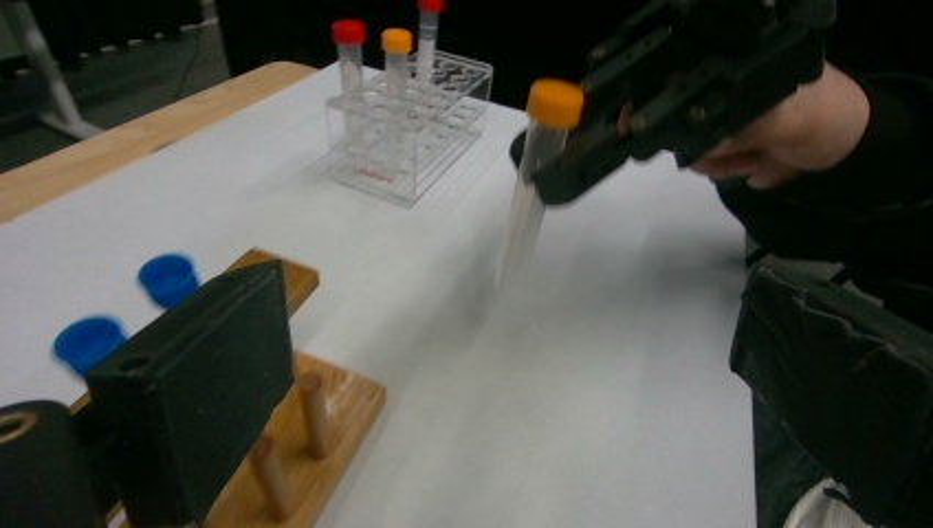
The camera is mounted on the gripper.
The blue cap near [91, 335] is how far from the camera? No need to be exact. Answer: 132 millimetres
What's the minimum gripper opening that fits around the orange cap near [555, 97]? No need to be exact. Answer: 20 millimetres
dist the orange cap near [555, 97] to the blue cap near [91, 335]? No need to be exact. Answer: 168 millimetres
